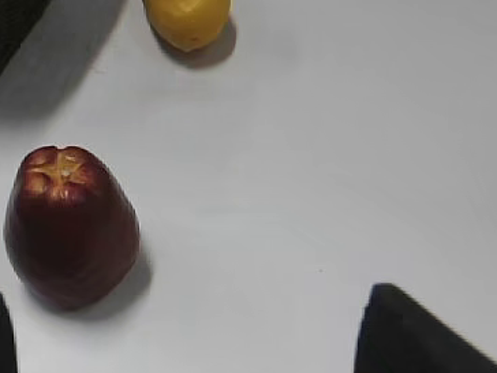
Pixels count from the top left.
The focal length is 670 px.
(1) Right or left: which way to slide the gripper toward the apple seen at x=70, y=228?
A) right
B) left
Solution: B
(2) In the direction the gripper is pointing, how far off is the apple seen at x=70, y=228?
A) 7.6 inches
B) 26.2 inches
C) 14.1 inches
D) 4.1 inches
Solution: A
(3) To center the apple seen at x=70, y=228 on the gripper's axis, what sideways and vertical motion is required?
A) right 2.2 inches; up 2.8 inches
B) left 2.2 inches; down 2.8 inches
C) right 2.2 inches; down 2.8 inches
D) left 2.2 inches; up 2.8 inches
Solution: B
